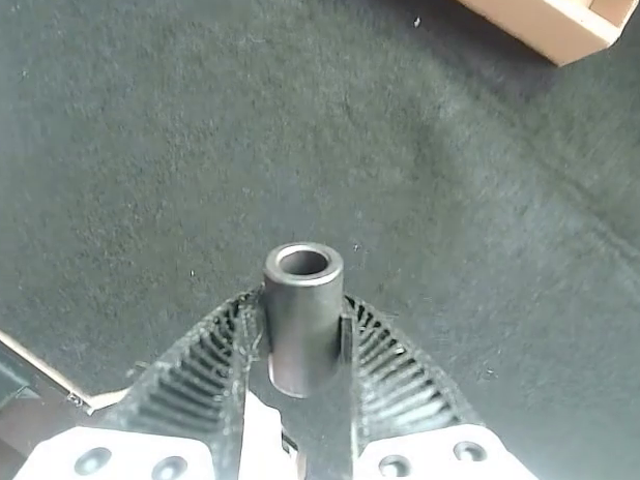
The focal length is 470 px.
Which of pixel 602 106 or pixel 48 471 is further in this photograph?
pixel 602 106

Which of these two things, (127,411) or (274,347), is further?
(274,347)

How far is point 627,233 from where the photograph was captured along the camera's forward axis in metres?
0.284

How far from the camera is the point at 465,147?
26.4 centimetres

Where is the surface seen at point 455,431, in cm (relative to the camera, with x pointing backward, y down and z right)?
(-8.2, 3.3, 2.3)

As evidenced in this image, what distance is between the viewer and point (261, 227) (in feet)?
0.812

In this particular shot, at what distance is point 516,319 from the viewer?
0.902 ft

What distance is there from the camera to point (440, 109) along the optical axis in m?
0.261

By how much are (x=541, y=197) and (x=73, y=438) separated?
26.5 cm

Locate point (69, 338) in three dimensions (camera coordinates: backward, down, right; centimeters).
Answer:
(-23.6, 5.0, -12.5)

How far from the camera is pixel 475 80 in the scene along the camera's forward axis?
0.263 m

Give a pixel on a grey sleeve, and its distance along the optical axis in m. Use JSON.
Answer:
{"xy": [302, 290], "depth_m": 0.108}

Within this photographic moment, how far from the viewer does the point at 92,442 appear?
0.244 feet

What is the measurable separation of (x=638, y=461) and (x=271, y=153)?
0.292m

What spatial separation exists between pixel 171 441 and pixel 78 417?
195 mm

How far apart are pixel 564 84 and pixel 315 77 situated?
0.145m

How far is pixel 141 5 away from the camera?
0.230 meters

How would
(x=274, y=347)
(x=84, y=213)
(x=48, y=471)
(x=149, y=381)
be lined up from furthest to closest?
(x=84, y=213)
(x=274, y=347)
(x=149, y=381)
(x=48, y=471)
